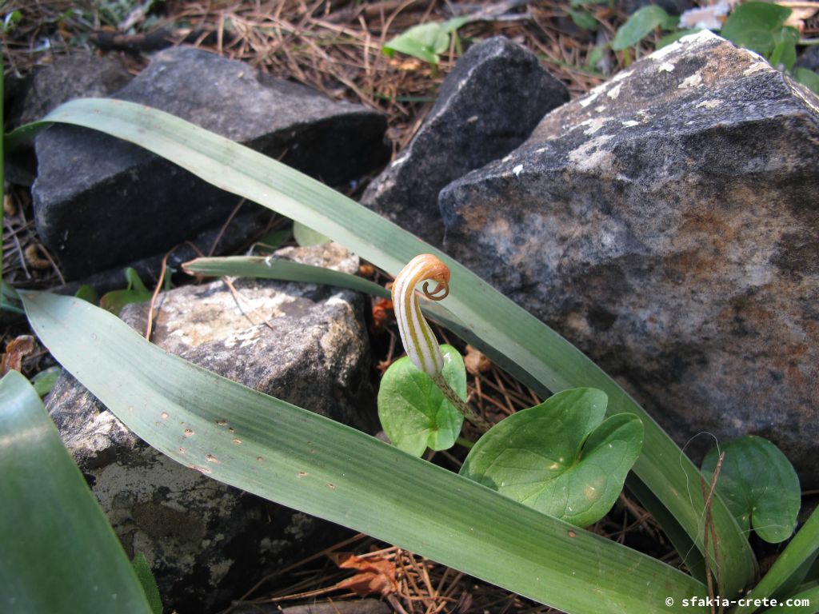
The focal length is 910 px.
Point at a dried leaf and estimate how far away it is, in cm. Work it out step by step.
Location: (367, 575)
Edges: (333, 559), (397, 584)
Size in the image = √((397 - 333)² + (584 - 559)²) = 69 px
True size ≈ 2.3 cm
Distance = focal length × true size / size in the image = 910 × 2.3 / 69 = 30.3 cm
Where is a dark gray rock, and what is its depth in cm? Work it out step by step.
Location: (168, 197)
Edges: (35, 212), (372, 111)
Size in the image = √((372 - 35)² + (212 - 111)²) = 352 px
True size ≈ 15.7 cm
Distance = focal length × true size / size in the image = 910 × 15.7 / 352 = 40.6 cm
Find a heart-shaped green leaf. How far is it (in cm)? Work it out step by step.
Location: (560, 455)
Edges: (462, 468), (642, 444)
Size in the image = √((642 - 462)² + (468 - 444)²) = 182 px
True size ≈ 5.6 cm
Distance = focal length × true size / size in the image = 910 × 5.6 / 182 = 28.0 cm
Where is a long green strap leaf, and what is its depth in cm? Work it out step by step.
Location: (466, 293)
Edges: (88, 98), (753, 556)
Size in the image = √((753 - 88)² + (556 - 98)²) = 807 px
True size ≈ 28.7 cm
Distance = focal length × true size / size in the image = 910 × 28.7 / 807 = 32.4 cm
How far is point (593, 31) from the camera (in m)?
0.495
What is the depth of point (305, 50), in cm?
49.7
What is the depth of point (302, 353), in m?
0.316
